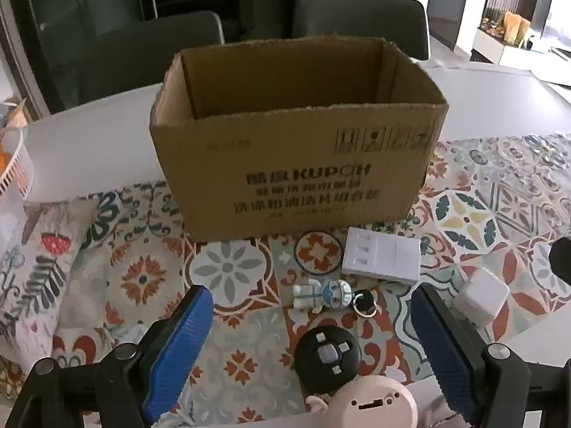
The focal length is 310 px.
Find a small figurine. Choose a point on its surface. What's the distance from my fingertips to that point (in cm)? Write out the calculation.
Where the fingertips would meet: at (311, 288), depth ≈ 13.1 cm
Small figurine: at (310, 294), depth ≈ 26.4 cm
Forward = object depth - fingertip depth = 26.4 - 13.1 = 13.3 cm
Right of the fingertips ≈ -0.1 cm
Down from the fingertips ≈ 4.0 cm
Distance = √(forward² + right² + down²) = √(13.3² + (-0.1)² + 4.0²) = 13.9 cm
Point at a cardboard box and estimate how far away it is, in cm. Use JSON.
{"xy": [296, 133], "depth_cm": 22.0}
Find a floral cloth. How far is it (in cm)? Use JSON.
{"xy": [494, 202], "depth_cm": 36.3}
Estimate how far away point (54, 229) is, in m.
0.254
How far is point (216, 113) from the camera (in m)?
0.349
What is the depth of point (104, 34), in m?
0.508
